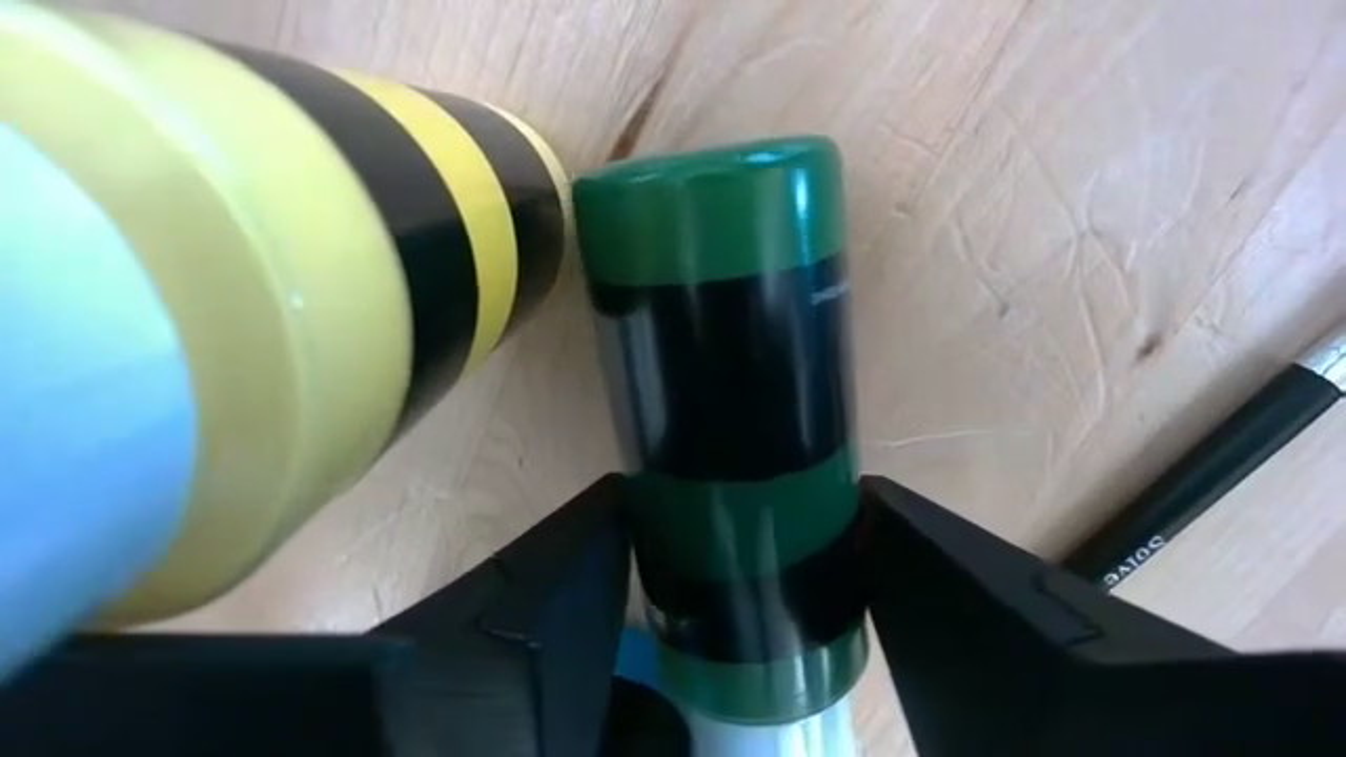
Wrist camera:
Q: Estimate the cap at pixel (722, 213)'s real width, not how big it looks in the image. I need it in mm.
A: 14
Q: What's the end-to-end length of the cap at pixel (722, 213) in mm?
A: 32
